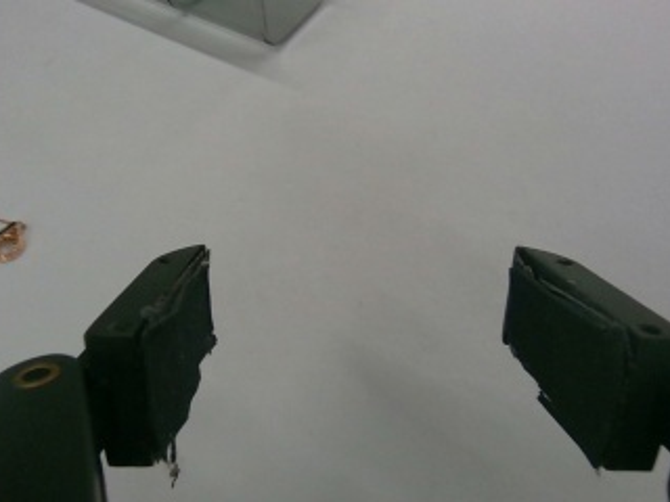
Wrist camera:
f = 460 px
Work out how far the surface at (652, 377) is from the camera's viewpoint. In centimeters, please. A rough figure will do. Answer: 7 cm
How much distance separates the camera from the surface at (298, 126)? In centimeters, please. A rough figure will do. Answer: 20 cm
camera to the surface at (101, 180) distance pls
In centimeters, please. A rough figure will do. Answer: 19 cm
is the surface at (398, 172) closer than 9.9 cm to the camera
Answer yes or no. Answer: no
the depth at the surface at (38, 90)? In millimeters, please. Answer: 215 mm
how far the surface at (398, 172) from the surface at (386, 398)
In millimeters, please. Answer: 92 mm
